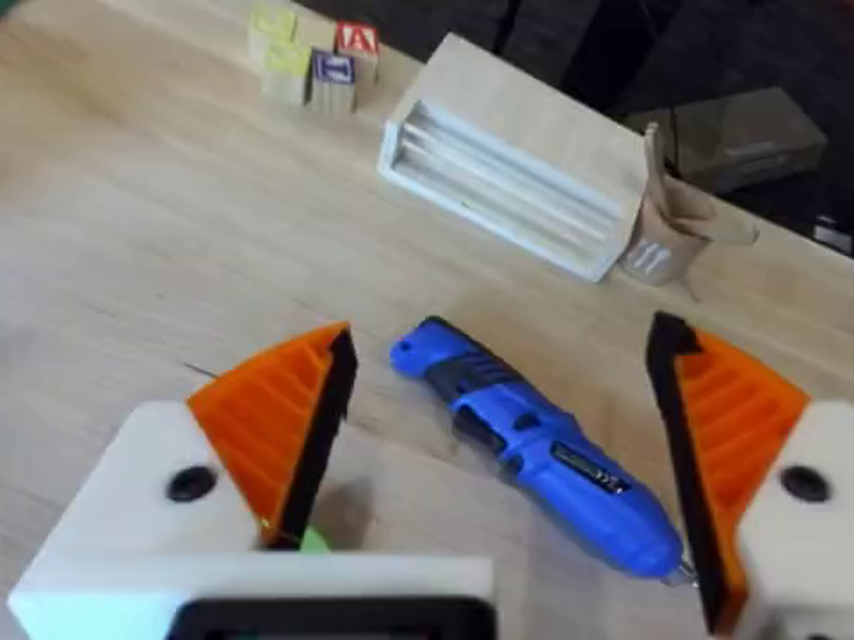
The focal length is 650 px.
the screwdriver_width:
5.2 cm.
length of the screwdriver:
22.4 cm.
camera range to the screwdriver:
38.0 cm.
